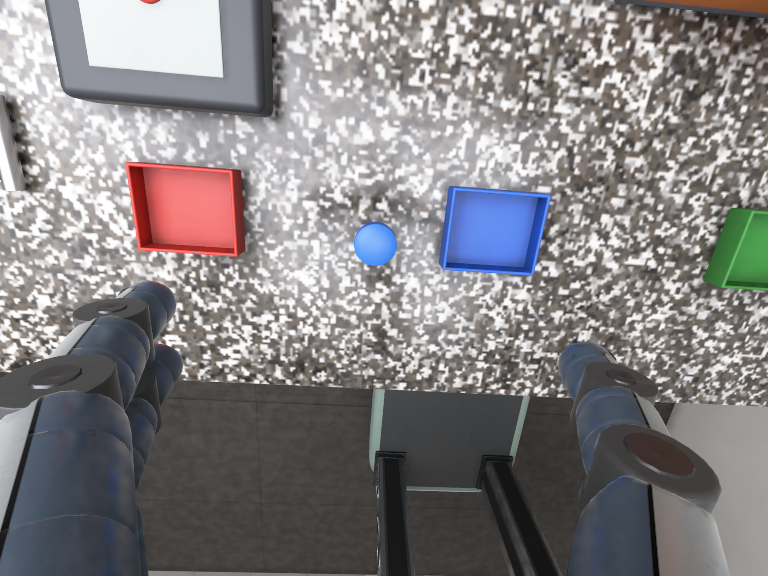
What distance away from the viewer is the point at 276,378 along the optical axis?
1.035ft

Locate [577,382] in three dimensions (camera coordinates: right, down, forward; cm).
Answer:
(6.1, 3.0, 11.3)

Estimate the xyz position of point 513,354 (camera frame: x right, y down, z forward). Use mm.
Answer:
(113, 58, 315)

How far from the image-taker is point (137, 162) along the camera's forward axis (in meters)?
0.24

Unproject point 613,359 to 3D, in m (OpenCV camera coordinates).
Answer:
(0.075, 0.023, 0.118)

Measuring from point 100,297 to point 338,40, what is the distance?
26.3 centimetres

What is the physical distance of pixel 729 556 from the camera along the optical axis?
47.43 inches

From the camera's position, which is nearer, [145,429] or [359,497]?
[145,429]

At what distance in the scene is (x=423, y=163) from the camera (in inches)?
10.24

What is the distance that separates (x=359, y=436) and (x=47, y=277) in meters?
1.33

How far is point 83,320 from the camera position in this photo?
8.7 centimetres

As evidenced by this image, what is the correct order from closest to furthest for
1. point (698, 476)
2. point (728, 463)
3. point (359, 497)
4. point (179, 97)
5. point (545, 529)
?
point (698, 476) → point (179, 97) → point (728, 463) → point (359, 497) → point (545, 529)

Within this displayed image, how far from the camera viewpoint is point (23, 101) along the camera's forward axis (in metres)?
0.24

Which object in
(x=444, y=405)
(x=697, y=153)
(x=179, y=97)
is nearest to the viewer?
(x=179, y=97)

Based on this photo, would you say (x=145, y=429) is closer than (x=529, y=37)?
Yes

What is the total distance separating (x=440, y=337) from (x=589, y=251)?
13.7 cm

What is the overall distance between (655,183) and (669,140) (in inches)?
1.18

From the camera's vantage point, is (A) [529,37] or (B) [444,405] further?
(B) [444,405]

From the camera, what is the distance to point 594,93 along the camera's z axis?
248 millimetres

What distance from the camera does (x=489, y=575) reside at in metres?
1.75

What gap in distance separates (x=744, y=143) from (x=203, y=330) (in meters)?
0.44

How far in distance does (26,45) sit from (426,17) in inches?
10.07

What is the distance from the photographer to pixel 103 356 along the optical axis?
0.237ft
